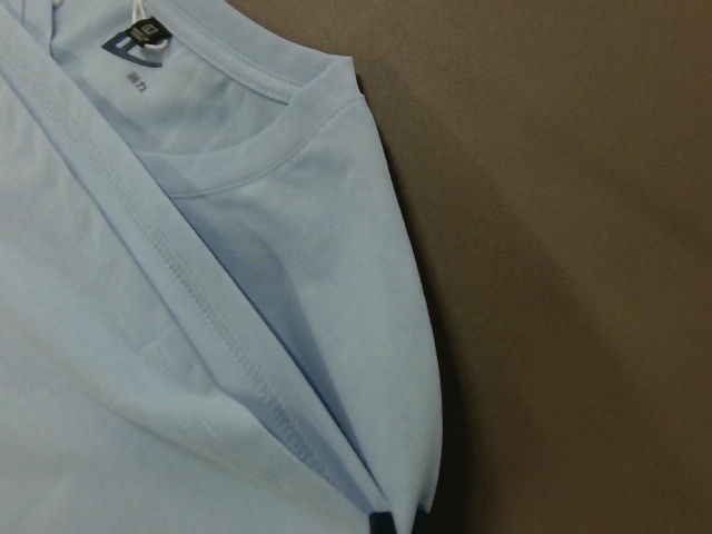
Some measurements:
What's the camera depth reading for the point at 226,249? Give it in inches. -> It's about 8.5 in away.
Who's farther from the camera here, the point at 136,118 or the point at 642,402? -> It's the point at 136,118.
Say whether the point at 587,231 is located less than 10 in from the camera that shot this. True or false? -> True
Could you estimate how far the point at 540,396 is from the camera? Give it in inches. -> Its depth is about 7.1 in.
